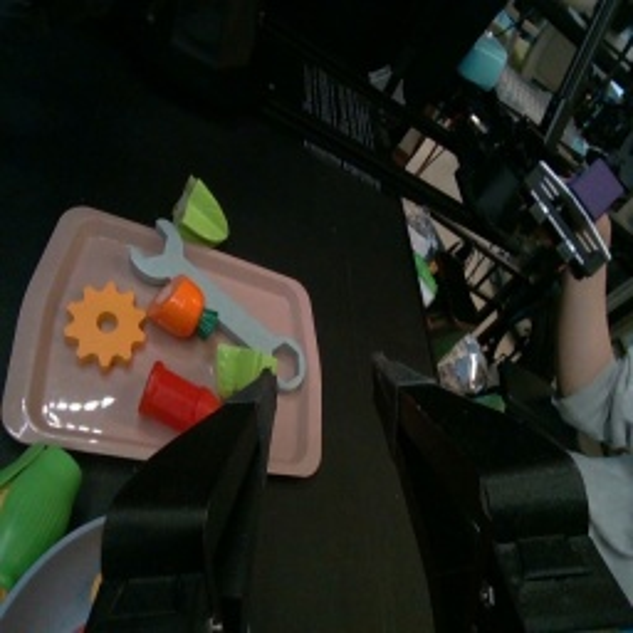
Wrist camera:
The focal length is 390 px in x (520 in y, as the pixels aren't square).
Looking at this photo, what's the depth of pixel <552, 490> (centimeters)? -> 7.2 cm
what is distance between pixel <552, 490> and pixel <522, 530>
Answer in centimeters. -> 0.8 cm
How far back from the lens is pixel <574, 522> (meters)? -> 0.072 m
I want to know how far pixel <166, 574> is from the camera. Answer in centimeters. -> 6.9 cm
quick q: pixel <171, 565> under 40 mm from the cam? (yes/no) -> no
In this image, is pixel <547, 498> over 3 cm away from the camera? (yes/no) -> yes
